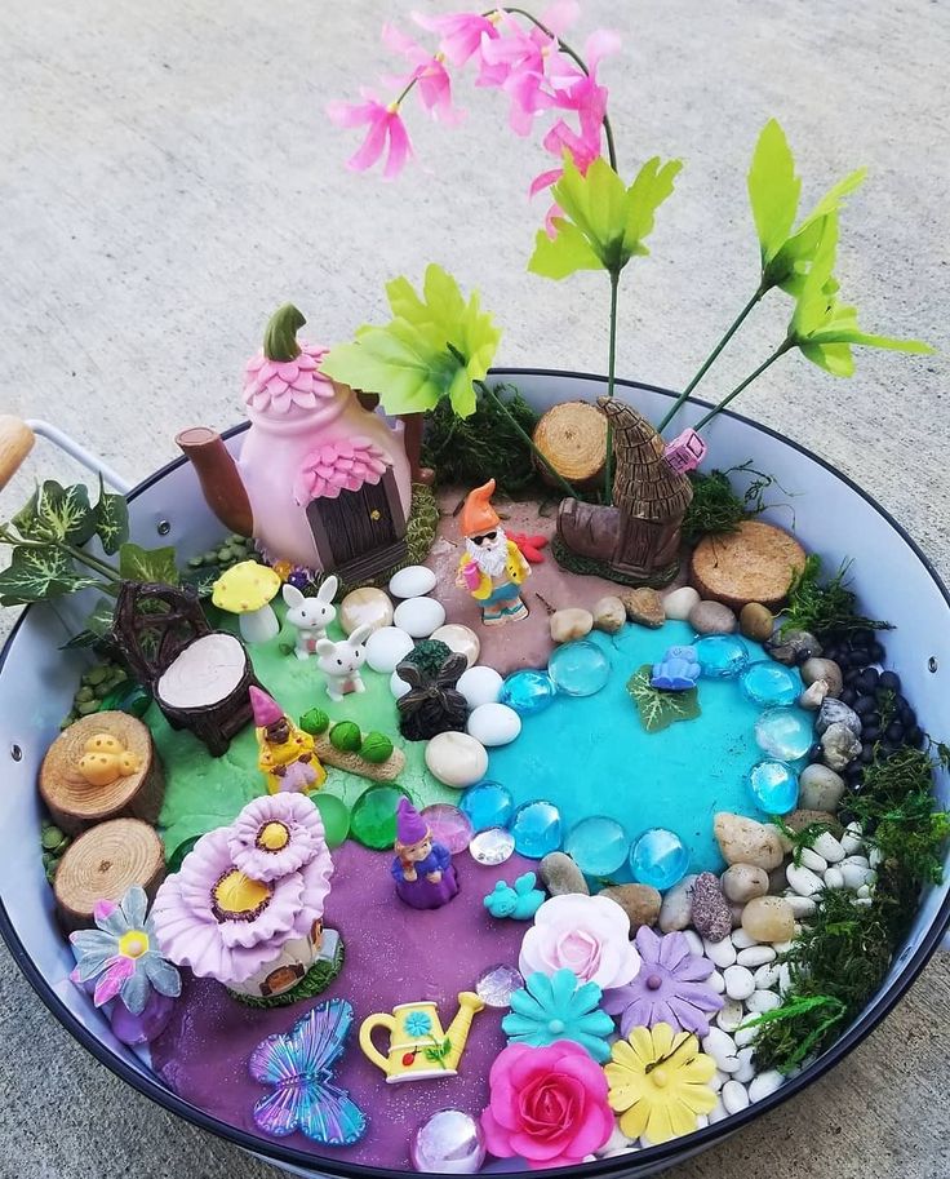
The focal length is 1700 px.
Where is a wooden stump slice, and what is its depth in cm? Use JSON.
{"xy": [105, 796], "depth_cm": 72.9}
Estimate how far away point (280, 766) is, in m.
0.72
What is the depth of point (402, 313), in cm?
73.7
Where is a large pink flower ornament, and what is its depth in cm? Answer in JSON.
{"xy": [546, 1104], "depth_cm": 64.0}
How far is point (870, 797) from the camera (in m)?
0.71
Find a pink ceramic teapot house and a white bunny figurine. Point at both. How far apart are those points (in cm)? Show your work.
Pink ceramic teapot house: at (309, 464), depth ≈ 76.7 cm
White bunny figurine: at (310, 615), depth ≈ 75.9 cm
Gap across the image ≈ 6.8 cm
Depth gap = 76.7 − 75.9 = 0.8 cm
Distance = √(gap across the image² + depth gap²) = √(6.8² + 0.8²) = 6.8 cm
